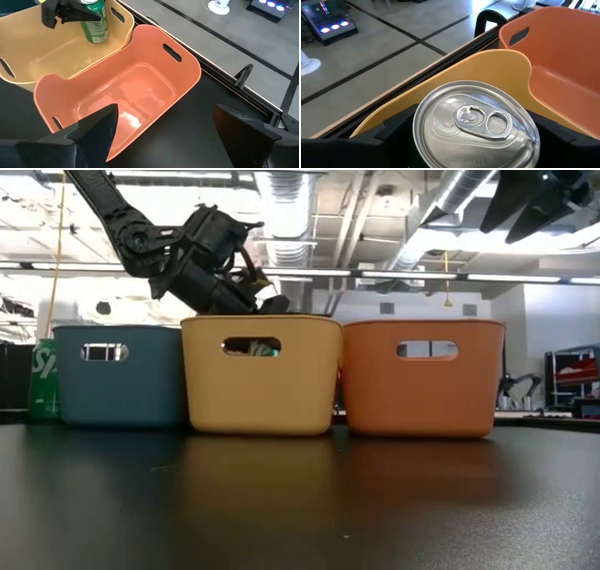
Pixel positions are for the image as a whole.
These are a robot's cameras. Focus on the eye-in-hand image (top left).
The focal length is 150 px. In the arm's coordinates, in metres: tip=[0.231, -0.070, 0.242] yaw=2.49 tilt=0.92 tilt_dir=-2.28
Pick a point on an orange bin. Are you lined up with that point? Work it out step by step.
Orange bin: at (187, 70)
Spot straight below the gripper: (147, 155)
Gap right in the image ~ 0.077 m
Gap up in the image ~ 0.158 m
Image right, in the arm's axes = (cos(yaw), sin(yaw)) = (cos(2.49), sin(2.49)) = (-0.795, 0.606)
Image up, in the arm's axes = (-sin(yaw), cos(yaw)) = (-0.606, -0.795)
Move = gap right * image right + gap up * image up = 0.077 * (-0.795, 0.606) + 0.158 * (-0.606, -0.795) = (-0.157, -0.079) m
New position = tip + move = (0.231, -0.070) + (-0.157, -0.079) = (0.074, -0.149) m
Distance to move = sqrt((-0.157)**2 + (-0.079)**2) = 0.176 m
Lined up (within 0.02 m)? 0.176 >= 0.02, so no
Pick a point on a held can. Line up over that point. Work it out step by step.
Held can: at (97, 31)
Spot straight below the gripper: (147, 155)
Gap right in the image ~ -0.136 m
Gap up in the image ~ 0.270 m
Image right, in the arm's axes = (cos(yaw), sin(yaw)) = (cos(2.49), sin(2.49)) = (-0.795, 0.606)
Image up, in the arm's axes = (-sin(yaw), cos(yaw)) = (-0.606, -0.795)
Move = gap right * image right + gap up * image up = -0.136 * (-0.795, 0.606) + 0.270 * (-0.606, -0.795) = (-0.056, -0.297) m
New position = tip + move = (0.231, -0.070) + (-0.056, -0.297) = (0.175, -0.367) m
Distance to move = sqrt((-0.056)**2 + (-0.297)**2) = 0.302 m
Already lined up (within 0.02 m)? 0.302 >= 0.02, so no
